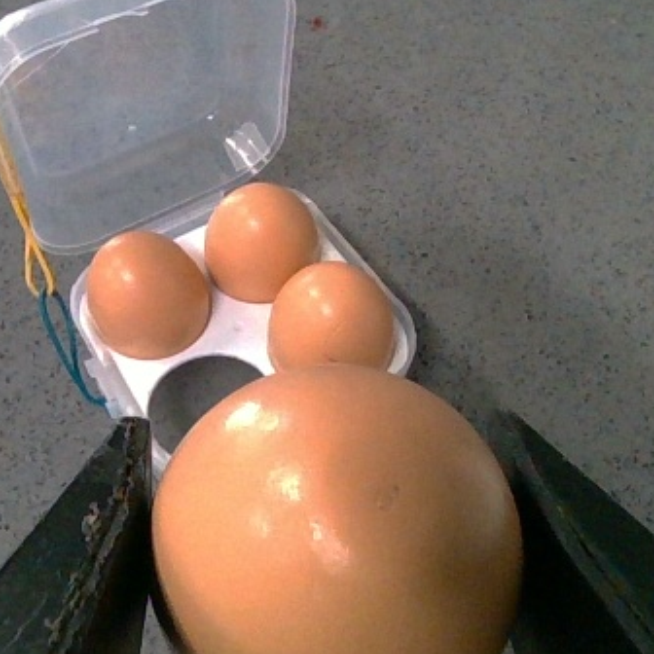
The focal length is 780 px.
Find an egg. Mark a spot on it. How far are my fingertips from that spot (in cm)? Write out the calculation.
Where the fingertips would meet: pixel (297, 442), depth ≈ 10.0 cm
Egg: pixel (337, 530), depth ≈ 7.1 cm
Ahead = object depth − fingertip depth = 7.1 − 10.0 = -2.9 cm
Right of the fingertips ≈ 0.1 cm
Down from the fingertips ≈ 0.1 cm
Distance = √(ahead² + right² + down²) = √((-2.9)² + 0.1² + 0.1²) = 2.9 cm
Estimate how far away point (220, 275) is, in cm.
27.2
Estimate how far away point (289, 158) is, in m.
0.364
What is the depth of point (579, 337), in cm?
28.6
